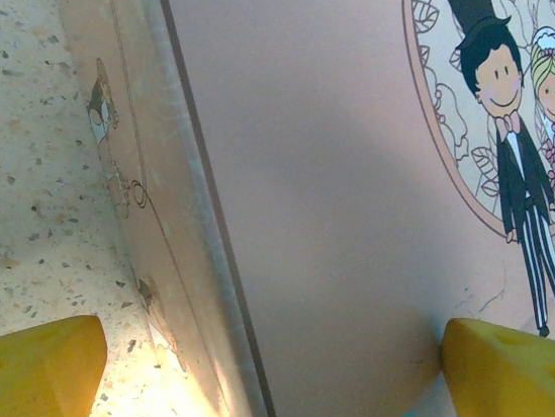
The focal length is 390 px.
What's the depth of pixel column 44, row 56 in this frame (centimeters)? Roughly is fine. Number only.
13
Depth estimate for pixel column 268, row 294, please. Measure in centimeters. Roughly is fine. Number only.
7
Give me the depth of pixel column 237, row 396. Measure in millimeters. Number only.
76
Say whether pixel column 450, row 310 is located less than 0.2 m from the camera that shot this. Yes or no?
Yes
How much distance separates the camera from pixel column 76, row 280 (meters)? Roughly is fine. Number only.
0.13
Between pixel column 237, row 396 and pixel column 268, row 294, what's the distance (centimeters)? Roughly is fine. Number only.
2
